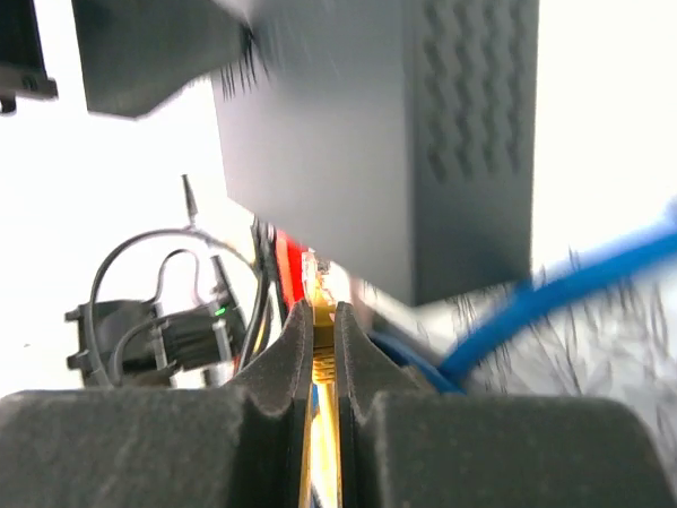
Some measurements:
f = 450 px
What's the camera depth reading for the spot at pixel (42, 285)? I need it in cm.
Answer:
65.3
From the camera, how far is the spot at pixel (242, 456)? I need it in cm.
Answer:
3.7
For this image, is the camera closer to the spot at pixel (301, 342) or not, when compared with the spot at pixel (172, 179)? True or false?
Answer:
True
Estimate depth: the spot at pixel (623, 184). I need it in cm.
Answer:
6.3
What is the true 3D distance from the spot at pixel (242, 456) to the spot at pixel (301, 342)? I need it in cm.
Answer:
7.0
